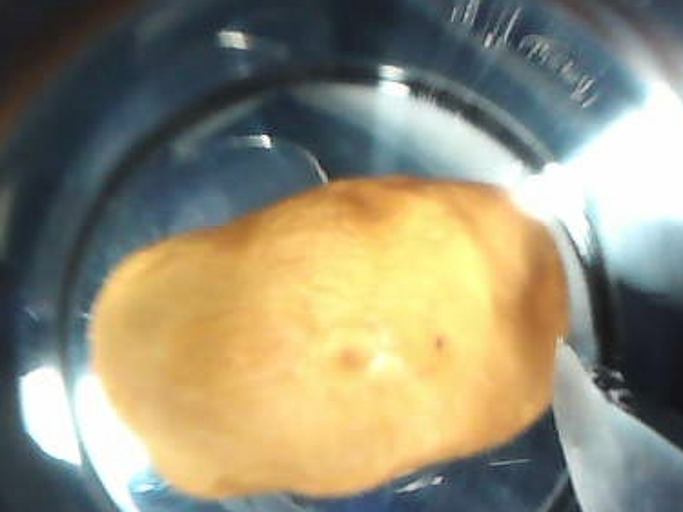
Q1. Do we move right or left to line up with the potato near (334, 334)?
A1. Right.

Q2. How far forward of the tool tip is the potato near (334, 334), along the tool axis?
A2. 1.0 cm.

